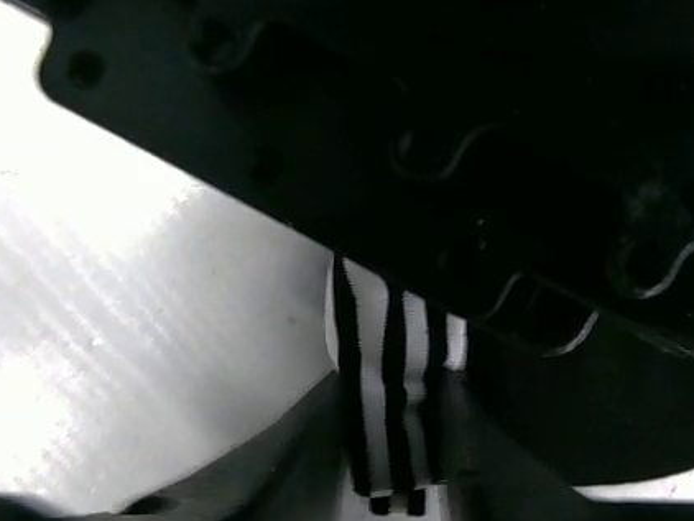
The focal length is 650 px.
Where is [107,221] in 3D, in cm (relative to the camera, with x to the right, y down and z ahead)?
(-5.1, -0.8, 14.6)

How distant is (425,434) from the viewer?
0.426 feet

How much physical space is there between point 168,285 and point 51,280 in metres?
0.023

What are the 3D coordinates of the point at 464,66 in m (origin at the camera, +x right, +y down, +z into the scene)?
(0.009, -0.015, 0.049)

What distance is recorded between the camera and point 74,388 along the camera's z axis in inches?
5.46

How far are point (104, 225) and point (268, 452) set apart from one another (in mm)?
74

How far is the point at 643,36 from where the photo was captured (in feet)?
0.152

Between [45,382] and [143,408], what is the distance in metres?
0.020

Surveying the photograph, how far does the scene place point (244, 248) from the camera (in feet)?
0.493

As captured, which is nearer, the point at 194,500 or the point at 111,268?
the point at 194,500

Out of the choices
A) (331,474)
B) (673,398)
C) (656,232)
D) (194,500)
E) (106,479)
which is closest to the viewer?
(656,232)

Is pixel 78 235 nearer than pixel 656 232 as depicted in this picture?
No

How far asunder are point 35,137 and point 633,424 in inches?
6.12

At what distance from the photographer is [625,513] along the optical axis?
0.101 feet

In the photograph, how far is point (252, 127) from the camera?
5.7 centimetres

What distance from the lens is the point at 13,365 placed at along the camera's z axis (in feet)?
0.452

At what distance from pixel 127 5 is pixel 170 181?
0.093 m

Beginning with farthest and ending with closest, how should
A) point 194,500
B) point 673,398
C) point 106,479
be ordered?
point 673,398, point 106,479, point 194,500

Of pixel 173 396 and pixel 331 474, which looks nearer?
pixel 331 474

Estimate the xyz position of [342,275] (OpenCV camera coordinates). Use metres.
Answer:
(-0.001, 0.003, 0.133)

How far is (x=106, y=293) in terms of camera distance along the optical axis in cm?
14.4

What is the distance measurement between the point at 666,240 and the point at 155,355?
118 millimetres

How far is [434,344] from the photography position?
0.131 meters
